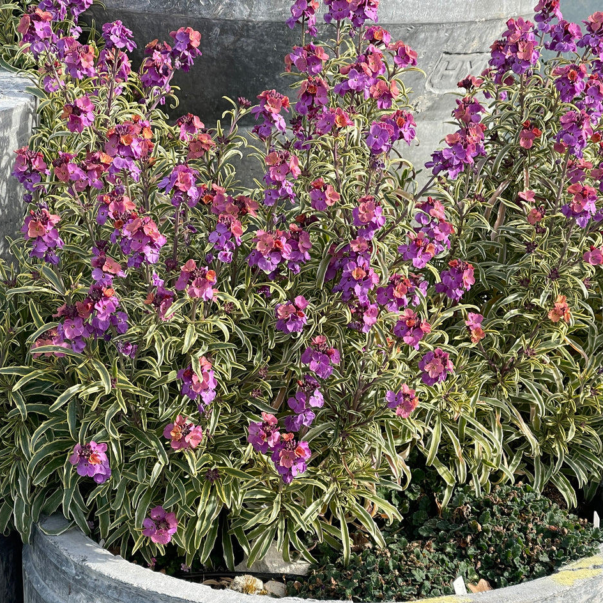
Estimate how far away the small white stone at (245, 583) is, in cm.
212.9
